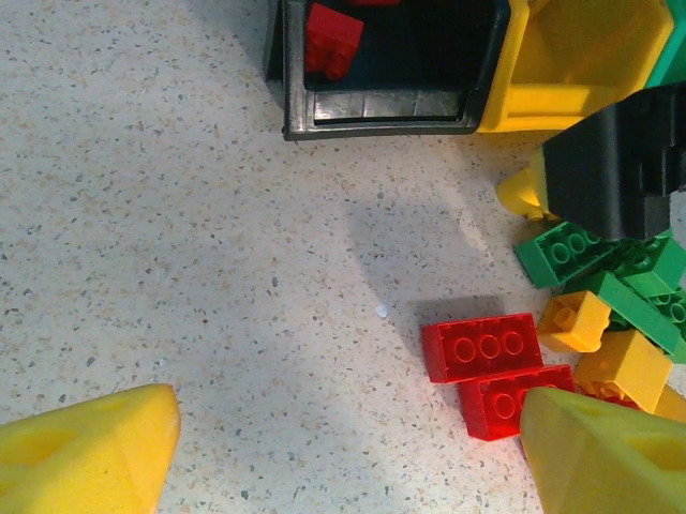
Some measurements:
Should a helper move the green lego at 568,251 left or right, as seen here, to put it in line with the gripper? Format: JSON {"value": "left"}
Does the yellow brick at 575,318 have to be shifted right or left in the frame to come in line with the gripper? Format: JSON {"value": "left"}
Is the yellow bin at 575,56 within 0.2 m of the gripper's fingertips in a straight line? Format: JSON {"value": false}
